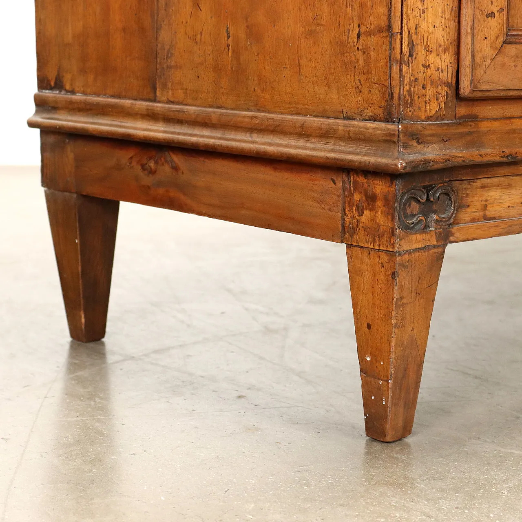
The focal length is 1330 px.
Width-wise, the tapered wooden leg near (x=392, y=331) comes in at 0.07 m.
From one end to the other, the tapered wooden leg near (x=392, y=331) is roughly 0.19 m.
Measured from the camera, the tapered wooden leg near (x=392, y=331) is 1.30 m away.
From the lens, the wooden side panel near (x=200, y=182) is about 1.46 m away.
